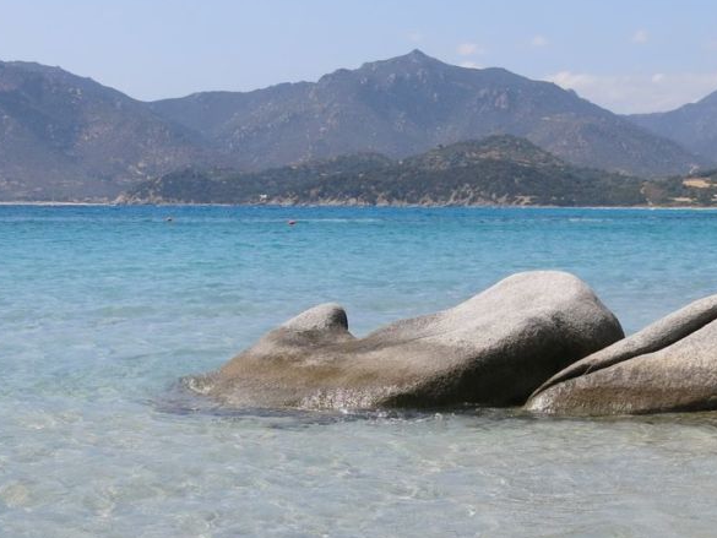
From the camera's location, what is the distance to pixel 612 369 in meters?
11.6

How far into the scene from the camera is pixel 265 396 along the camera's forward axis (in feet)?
39.7

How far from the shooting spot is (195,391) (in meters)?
12.8

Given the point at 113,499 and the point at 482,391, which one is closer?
the point at 113,499

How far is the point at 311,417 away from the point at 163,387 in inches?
98.5

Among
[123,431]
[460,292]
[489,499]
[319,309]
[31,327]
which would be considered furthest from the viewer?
[460,292]

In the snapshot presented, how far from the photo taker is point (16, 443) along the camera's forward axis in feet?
33.5

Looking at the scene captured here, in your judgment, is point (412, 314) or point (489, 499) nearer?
point (489, 499)

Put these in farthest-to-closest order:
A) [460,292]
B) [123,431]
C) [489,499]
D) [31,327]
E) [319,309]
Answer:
[460,292]
[31,327]
[319,309]
[123,431]
[489,499]

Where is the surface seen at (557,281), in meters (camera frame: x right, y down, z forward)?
(2.25, 0.14, 13.05)

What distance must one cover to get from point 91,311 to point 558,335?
1130 centimetres

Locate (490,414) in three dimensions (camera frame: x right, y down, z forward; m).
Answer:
(1.32, 1.46, 11.47)

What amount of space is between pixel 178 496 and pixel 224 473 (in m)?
0.72

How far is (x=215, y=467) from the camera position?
9.29 m

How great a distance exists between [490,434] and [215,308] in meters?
12.0

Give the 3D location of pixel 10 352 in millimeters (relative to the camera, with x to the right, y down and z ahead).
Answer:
(-4713, 1136, 15801)

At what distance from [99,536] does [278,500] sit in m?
1.36

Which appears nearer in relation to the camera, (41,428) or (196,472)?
(196,472)

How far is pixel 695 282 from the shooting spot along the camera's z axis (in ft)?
93.4

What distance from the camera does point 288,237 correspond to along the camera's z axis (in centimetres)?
6195

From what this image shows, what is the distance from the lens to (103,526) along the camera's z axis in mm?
7687

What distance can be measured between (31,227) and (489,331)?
7049 centimetres

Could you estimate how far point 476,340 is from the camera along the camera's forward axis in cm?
1201
